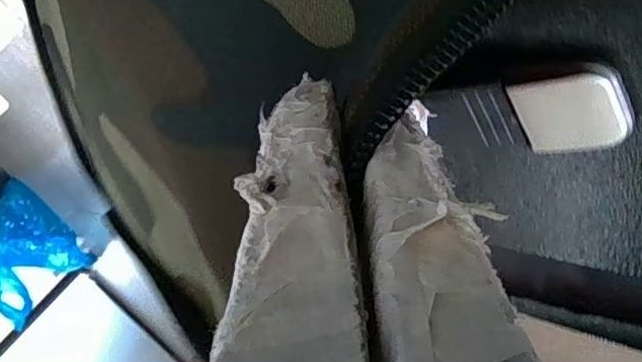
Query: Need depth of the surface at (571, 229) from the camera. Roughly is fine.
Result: 22 centimetres
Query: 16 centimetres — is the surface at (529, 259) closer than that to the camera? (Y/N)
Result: N
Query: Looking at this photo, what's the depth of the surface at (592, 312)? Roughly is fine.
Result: 24 centimetres
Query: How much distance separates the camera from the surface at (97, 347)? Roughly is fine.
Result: 233 centimetres
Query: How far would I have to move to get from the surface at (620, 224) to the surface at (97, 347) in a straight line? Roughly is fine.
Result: 238 centimetres
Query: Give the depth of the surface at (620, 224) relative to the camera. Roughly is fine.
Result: 21 centimetres
